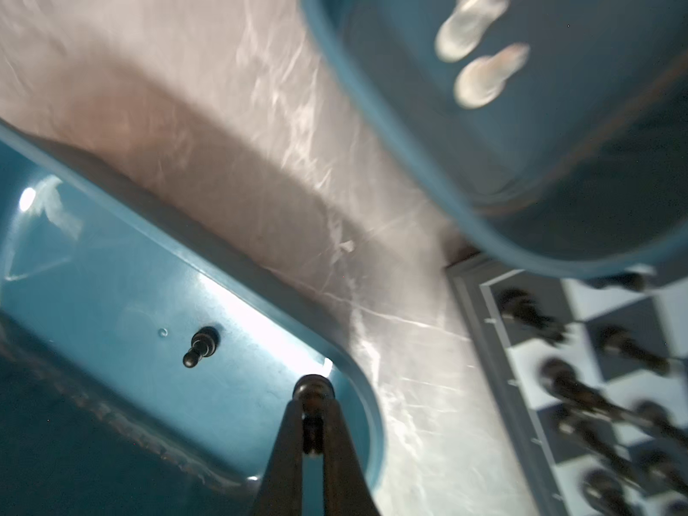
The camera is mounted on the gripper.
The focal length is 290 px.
Estimate depth: the spot at pixel (x=486, y=429). I need it in cm. Format: JSON Answer: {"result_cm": 19.4}
Distance of the spot at pixel (x=59, y=220) from the lens? I need it in cm. Format: JSON Answer: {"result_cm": 15.6}
What depth would a depth sensor at the camera report for the spot at pixel (x=350, y=145)? I need it in cm. Format: JSON Answer: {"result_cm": 15.8}
